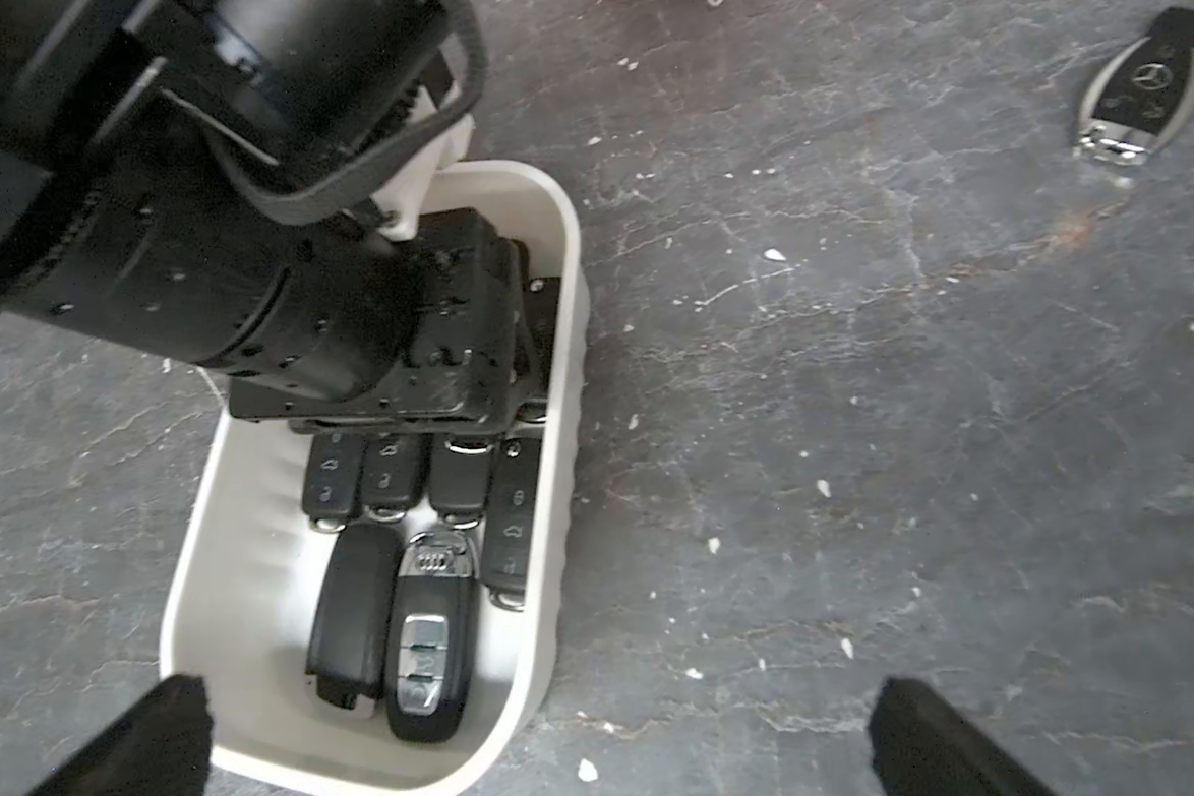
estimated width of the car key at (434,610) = 0.038 m.
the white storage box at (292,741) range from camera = 0.276 m.
